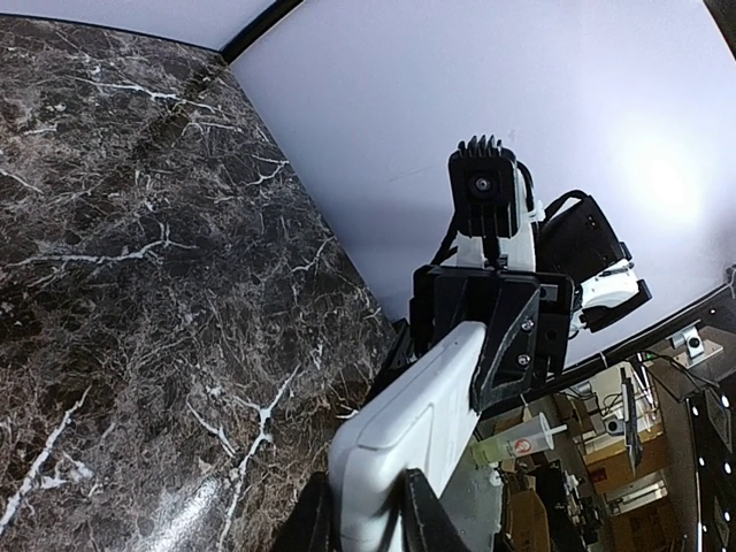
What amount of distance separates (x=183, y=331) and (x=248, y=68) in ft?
2.227

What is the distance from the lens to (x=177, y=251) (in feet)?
1.343

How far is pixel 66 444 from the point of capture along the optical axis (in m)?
0.218

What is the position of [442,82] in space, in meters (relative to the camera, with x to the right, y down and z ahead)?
(0.161, -0.375, 0.685)

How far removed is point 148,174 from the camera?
0.416 metres

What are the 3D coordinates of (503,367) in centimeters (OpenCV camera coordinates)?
(7.8, 4.8, 19.8)

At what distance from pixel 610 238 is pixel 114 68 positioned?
0.611 meters

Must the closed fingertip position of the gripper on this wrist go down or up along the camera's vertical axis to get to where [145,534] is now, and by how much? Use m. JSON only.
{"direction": "down", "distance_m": 0.146}

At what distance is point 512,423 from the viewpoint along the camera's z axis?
0.865m

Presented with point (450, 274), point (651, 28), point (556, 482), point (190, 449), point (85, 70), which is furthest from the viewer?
point (556, 482)

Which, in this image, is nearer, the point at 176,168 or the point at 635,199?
the point at 176,168

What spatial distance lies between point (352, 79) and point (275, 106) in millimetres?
183

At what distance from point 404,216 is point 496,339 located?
2.075ft

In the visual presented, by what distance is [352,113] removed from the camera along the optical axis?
75.6 cm

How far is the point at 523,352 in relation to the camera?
20.0 cm

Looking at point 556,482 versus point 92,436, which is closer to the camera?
point 92,436

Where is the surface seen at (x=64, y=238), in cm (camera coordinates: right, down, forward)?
(-26.7, -3.5, 29.0)

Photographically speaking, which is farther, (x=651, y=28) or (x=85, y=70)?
(x=651, y=28)

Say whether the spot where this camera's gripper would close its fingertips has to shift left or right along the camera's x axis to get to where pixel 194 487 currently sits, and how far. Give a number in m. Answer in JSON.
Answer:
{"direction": "left", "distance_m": 0.146}

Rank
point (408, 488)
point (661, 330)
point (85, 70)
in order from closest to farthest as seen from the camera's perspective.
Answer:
point (408, 488)
point (85, 70)
point (661, 330)

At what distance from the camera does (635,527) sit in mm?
3624

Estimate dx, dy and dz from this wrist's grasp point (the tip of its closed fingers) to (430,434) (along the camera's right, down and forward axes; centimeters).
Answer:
(1.8, -0.9, 1.3)

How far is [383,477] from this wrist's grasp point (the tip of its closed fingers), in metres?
0.018

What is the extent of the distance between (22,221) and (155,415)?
0.210 metres

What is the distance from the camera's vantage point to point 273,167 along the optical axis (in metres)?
0.686

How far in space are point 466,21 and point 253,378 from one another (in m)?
0.719

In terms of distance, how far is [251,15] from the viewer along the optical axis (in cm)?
69.2
